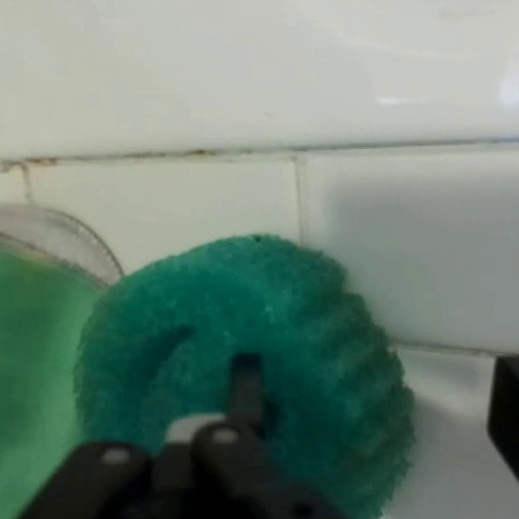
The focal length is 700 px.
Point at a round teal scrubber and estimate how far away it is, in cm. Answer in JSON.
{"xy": [245, 296], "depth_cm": 16.8}
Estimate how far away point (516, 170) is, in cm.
17.0
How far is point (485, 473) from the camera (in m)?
0.195
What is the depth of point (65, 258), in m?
0.240
